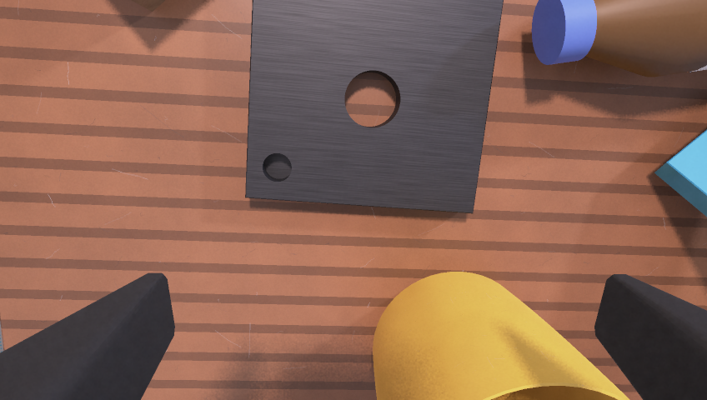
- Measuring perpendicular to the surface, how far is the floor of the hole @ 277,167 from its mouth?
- 0.9 cm
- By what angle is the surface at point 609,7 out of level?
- 28°
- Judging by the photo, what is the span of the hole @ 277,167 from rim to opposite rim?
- 1.4 cm
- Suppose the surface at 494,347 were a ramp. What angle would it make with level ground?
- 89°
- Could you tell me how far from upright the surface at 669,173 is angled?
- 0°
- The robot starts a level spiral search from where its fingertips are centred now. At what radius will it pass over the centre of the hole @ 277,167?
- 4.0 cm
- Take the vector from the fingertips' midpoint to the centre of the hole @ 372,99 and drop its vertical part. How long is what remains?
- 4.8 cm
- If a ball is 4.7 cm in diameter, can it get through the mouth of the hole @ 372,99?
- no
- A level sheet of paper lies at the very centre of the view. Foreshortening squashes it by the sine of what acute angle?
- 78°
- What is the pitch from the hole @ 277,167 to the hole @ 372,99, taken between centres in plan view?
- 5.6 cm
